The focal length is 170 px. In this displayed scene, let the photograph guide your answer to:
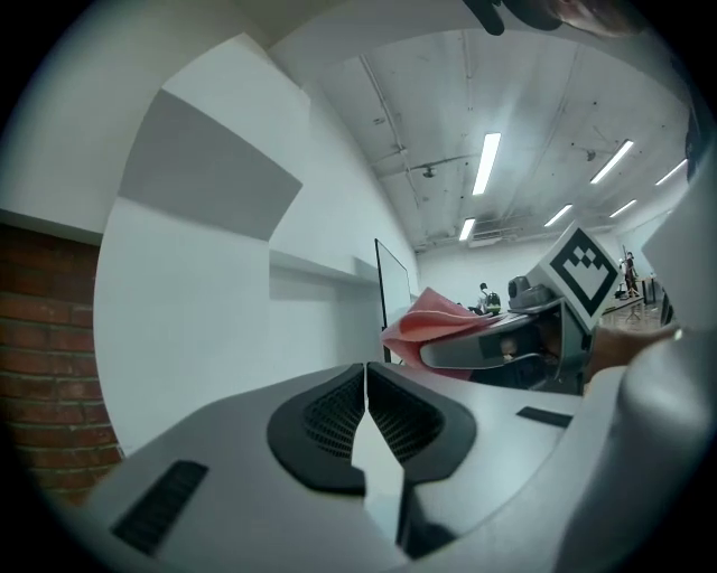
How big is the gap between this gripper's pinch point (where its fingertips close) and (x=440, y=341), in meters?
0.07

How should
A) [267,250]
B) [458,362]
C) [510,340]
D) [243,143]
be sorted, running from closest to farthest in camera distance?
[510,340] → [458,362] → [243,143] → [267,250]

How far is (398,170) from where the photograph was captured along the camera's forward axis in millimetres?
2014

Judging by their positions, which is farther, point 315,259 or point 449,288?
point 449,288

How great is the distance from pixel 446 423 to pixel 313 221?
2.578 ft

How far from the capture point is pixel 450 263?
4930 mm

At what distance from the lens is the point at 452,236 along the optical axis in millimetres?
4717

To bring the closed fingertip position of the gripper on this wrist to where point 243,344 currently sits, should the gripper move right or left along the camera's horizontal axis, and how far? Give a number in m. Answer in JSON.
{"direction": "left", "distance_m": 0.291}

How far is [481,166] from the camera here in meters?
1.60

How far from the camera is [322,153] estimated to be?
86.6 centimetres

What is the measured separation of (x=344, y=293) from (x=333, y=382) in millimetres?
1102

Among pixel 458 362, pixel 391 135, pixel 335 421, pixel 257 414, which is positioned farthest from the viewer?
pixel 391 135

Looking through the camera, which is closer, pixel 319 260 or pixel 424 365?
pixel 424 365

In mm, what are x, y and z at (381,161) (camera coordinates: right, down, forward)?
(264, -1504, 1805)

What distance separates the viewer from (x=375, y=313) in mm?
1682

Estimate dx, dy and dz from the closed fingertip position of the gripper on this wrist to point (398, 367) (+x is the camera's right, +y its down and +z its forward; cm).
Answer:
(1.5, -0.2, -1.5)

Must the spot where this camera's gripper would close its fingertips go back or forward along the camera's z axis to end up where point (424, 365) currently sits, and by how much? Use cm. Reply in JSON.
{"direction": "forward", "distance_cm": 4.1}

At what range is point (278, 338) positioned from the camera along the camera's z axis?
0.64 m

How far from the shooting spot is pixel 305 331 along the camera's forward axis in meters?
0.78

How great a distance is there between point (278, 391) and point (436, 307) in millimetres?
139

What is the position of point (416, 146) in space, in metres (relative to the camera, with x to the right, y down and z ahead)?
(0.698, -1.715, 1.698)

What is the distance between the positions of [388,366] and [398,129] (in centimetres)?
227.6

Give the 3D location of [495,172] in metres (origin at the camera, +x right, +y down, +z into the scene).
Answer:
(2.525, -2.069, 2.296)

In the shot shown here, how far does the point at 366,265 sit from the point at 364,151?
1484 millimetres

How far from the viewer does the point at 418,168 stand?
1.94 metres

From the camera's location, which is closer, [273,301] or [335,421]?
[335,421]

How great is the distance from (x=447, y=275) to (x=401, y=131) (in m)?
4.31
